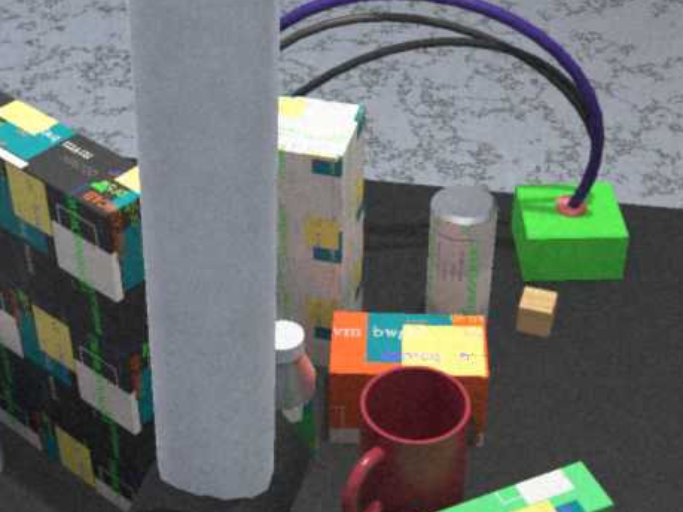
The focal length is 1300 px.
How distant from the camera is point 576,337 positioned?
1106mm

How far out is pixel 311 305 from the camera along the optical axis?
3.406 feet

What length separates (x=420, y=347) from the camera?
0.984m

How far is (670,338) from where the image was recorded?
110.4cm

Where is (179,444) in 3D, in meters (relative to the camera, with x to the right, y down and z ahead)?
(-0.082, 0.095, 0.660)

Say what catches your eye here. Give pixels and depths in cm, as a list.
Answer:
- box [319,218]: 98.1 cm
- can [460,252]: 103.1 cm
- mug [405,465]: 89.1 cm
- block [536,311]: 109.1 cm

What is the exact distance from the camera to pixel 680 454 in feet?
3.282

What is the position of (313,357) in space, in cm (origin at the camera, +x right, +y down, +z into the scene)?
(-2.3, 8.4, 107.3)

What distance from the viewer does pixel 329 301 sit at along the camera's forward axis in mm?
1030

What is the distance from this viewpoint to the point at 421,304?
113.9 centimetres

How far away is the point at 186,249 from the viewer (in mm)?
575

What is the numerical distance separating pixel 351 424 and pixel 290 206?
0.174m
